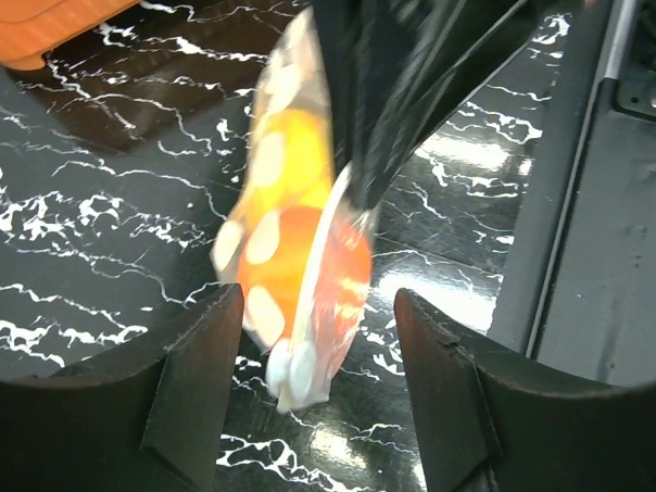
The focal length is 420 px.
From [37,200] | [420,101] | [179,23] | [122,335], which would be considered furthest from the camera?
[179,23]

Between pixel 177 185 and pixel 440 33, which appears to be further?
pixel 177 185

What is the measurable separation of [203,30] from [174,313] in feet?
0.94

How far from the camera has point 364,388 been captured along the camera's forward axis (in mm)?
356

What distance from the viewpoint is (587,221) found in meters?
0.37

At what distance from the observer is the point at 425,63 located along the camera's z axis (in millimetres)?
110

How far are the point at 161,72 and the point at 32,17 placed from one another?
0.370 feet

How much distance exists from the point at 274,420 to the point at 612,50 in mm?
461

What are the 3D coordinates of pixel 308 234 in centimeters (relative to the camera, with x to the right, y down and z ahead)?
(-0.9, -0.5, 19.3)

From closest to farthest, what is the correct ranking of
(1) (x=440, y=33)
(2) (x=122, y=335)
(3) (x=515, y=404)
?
(3) (x=515, y=404) < (1) (x=440, y=33) < (2) (x=122, y=335)

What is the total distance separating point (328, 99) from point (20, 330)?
403 mm

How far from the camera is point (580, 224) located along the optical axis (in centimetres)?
37.0

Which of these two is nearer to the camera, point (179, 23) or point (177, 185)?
point (177, 185)

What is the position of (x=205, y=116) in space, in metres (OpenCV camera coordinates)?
(-0.120, -0.127, 0.412)

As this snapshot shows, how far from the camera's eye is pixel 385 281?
1.218ft

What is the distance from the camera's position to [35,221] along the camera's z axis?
40.2cm

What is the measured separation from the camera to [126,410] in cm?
6.1

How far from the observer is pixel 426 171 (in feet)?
1.27

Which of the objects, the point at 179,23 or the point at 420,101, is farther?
the point at 179,23

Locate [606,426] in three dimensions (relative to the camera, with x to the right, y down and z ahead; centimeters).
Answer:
(2.8, 1.8, 4.2)

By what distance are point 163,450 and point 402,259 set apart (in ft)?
1.03

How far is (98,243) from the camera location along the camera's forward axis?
394 millimetres

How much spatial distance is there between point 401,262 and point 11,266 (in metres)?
0.37
